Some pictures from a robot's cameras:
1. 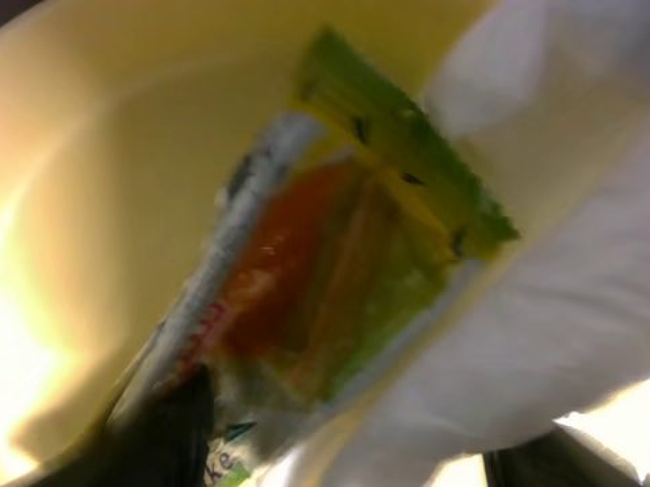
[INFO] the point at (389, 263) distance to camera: 3.1 inches
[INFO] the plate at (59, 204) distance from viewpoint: 3.8 inches
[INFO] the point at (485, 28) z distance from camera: 3.0 inches
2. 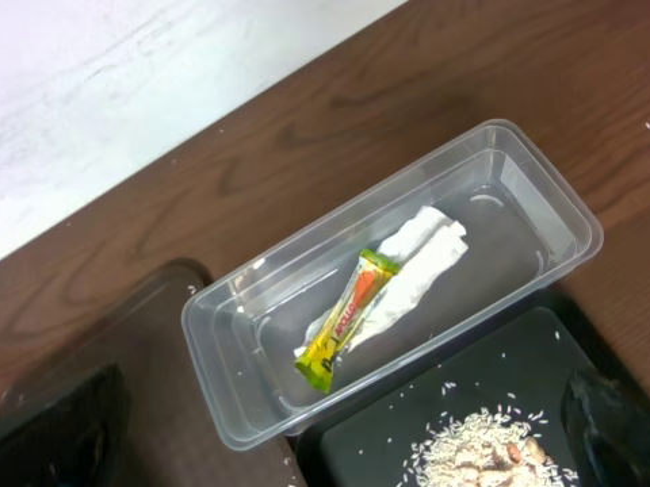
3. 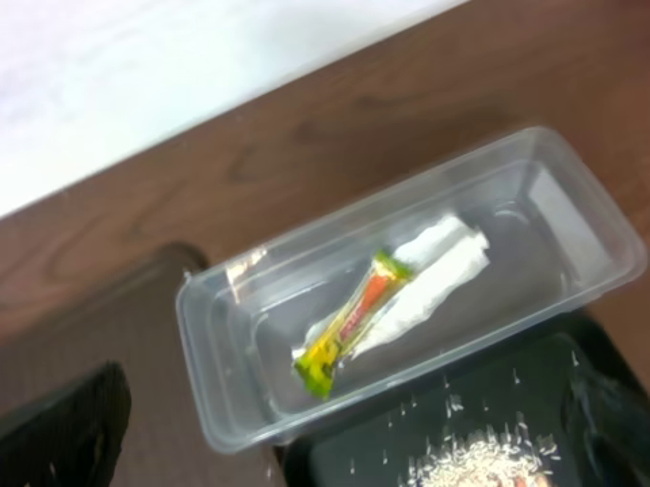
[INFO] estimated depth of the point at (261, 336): 16.7 inches
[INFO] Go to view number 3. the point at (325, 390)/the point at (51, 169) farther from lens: The point at (51, 169)
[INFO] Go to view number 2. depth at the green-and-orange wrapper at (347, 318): 16.0 inches
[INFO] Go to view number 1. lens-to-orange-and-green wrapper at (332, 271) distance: 3.1 inches
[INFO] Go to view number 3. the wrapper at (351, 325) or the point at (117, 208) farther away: The point at (117, 208)
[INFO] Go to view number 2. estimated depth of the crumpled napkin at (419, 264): 16.1 inches
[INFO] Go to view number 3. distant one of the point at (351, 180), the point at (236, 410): The point at (351, 180)
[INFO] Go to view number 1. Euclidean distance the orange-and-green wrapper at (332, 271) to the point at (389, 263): 0.4 inches
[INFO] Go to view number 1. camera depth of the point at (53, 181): 3.8 inches
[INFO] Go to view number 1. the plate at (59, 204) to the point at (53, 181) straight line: 0.2 inches
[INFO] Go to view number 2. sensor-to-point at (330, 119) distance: 20.3 inches
